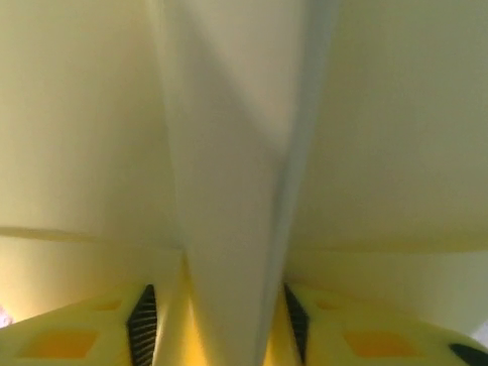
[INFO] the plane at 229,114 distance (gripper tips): 2 inches
